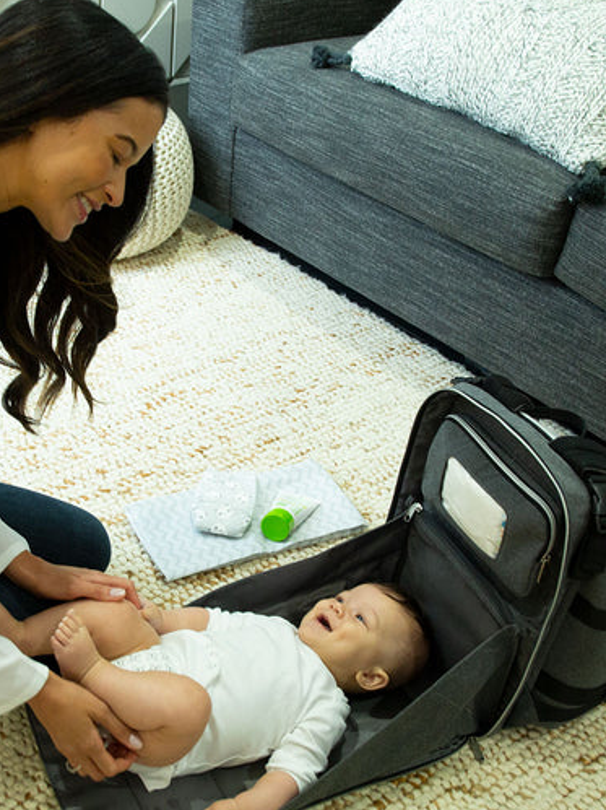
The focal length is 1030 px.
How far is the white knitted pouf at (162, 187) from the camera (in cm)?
235.0
